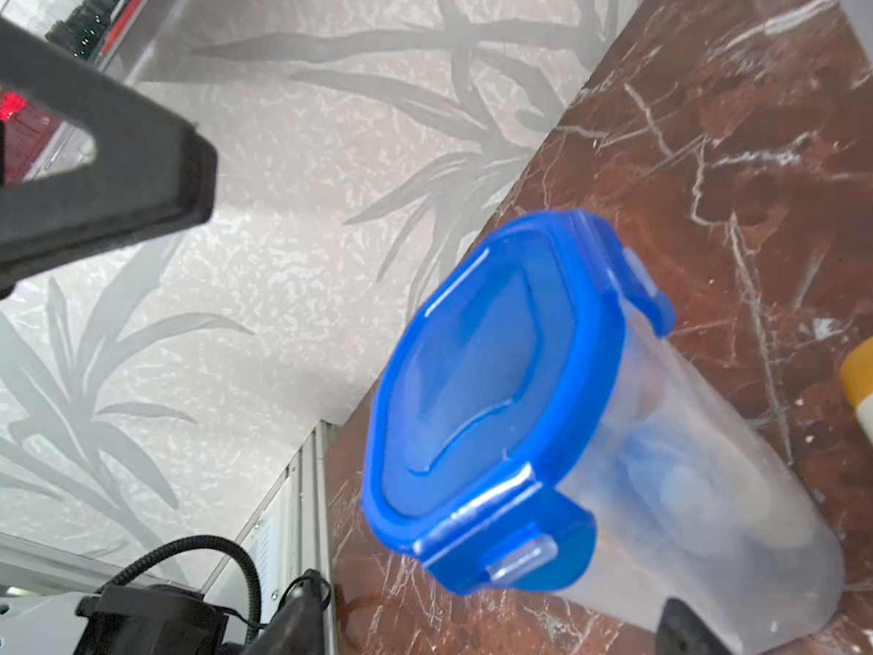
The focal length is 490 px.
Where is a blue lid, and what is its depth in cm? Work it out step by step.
Location: (494, 390)
Edges: (444, 585), (577, 212)
Size in pixels = sqrt((577 - 444)**2 + (585 - 212)**2) = 396 px
True size ~ 8.2 cm
Depth = focal length * true size / size in pixels = 490 * 8.2 / 396 = 10.1 cm
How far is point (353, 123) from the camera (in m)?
0.53
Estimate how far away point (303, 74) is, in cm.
49.5
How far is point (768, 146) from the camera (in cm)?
28.2
